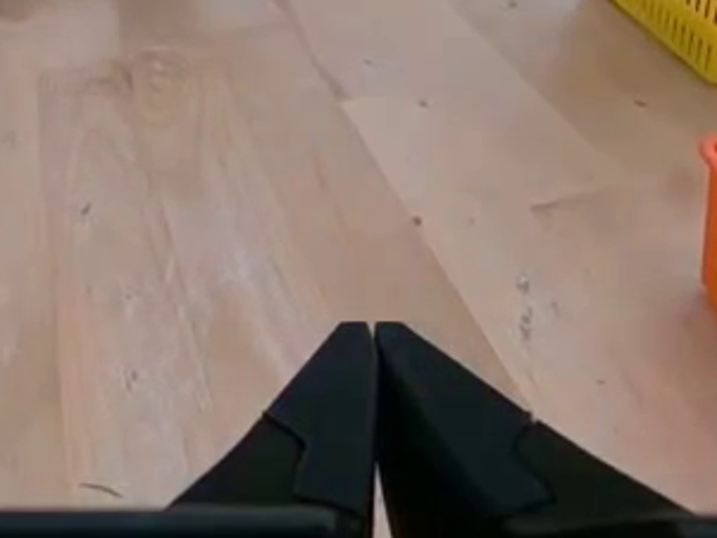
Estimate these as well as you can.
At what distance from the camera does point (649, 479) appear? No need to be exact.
Approximately 23 centimetres.

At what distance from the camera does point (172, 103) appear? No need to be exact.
Approximately 37 centimetres.

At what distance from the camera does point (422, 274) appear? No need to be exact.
Approximately 29 centimetres.

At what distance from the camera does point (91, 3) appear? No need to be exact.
Approximately 45 centimetres.

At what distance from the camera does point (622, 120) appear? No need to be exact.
Approximately 36 centimetres.

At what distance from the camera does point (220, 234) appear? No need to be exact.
Approximately 30 centimetres.

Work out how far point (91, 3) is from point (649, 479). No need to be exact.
The distance is about 39 centimetres.

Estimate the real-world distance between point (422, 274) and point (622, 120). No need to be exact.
Looks like 14 centimetres.

